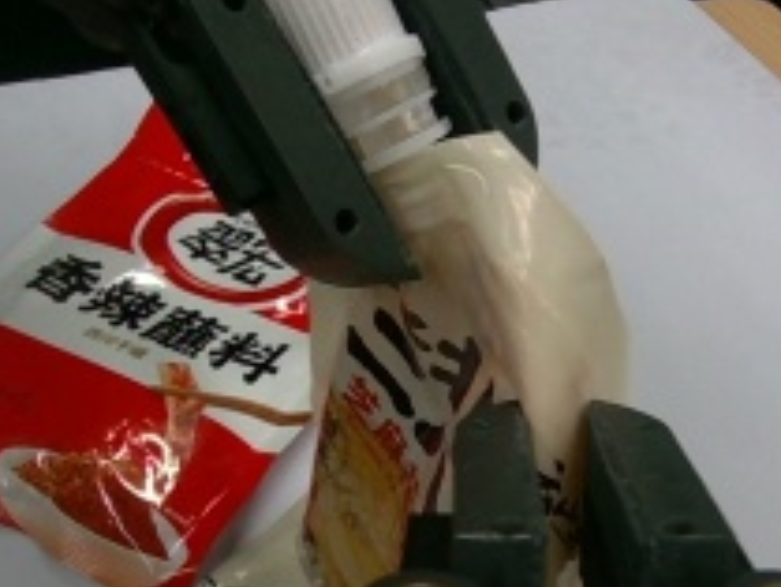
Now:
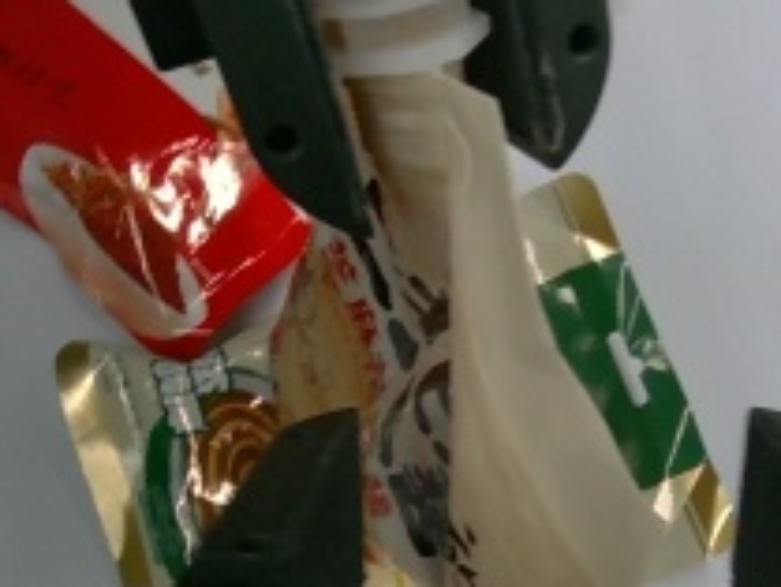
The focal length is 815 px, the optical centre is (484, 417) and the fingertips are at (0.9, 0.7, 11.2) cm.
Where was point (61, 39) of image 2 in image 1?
[12, 360]
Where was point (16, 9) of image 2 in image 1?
out of view
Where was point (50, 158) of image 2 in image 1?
[18, 458]
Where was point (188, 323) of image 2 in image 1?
[172, 566]
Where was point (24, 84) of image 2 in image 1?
out of view
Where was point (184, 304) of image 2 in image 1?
[166, 550]
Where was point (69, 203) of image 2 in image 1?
[41, 492]
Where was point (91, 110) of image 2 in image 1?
[48, 408]
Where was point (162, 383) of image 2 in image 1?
out of view
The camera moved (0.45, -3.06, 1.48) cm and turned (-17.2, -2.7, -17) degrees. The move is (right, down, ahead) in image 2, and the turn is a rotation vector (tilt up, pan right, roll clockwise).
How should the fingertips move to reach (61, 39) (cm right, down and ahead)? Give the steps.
Same point in image 1: (12, 360)
Lens distortion: small
Without the rotation = (12, 360) rotated by (17.2, 2.7, 17) degrees = (97, -35)
Parallax in y = -35 - 39 = -74 px
Pixels from centre = -35 - 417 = -452 px
Depth = (focal length × move down - pixels from centre × move ahead) / parallax = (815 × (-3.06) - (-452) × 1.48) / (-74) = (-2493.9 - (-668.96)) / (-74) = -1824.94 / (-74) = 24.7 cm
Right of the camera ≈ -13.0 cm
Down from the camera ≈ -11.5 cm
From the fingertips = (right, down, depth) - fingertips = (-13.0, -11.5, 24.7) - (0.9, 0.7, 11.2) = (-13.9, -12.2, 13.5) cm
If I closed now, would that point be between the fingertips? no
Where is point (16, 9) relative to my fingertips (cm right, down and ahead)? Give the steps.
Same point in image 1: out of view, so can't triangulate
Estimated depth ≈ 25.6 cm
Right of the camera ≈ -14.9 cm
Down from the camera ≈ -13.0 cm
From the fingertips = (right, down, depth) - fingertips = (-14.9, -13.0, 25.6) - (0.9, 0.7, 11.2) = (-15.8, -13.7, 14.4) cm
If I closed now, would that point be between the fingertips? no
